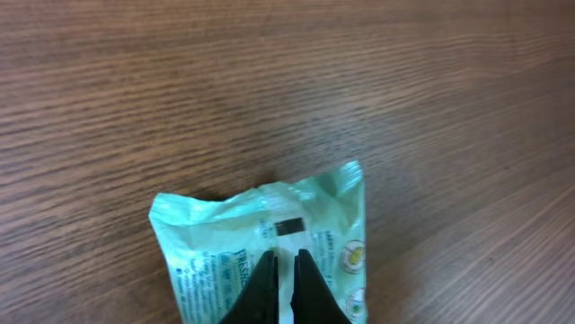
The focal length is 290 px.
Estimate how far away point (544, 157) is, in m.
0.254
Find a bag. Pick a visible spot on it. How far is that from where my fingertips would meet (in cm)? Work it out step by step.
Where the fingertips would meet: pixel (285, 266), depth ≈ 9.5 cm
Bag: pixel (216, 235), depth ≈ 10.6 cm
Ahead = object depth − fingertip depth = 10.6 − 9.5 = 1.1 cm
Right of the fingertips ≈ -2.5 cm
Down from the fingertips ≈ -0.7 cm
Straight-line distance = √(ahead² + right² + down²) = √(1.1² + (-2.5)² + (-0.7)²) = 2.8 cm
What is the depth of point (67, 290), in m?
0.100
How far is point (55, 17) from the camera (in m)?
0.103
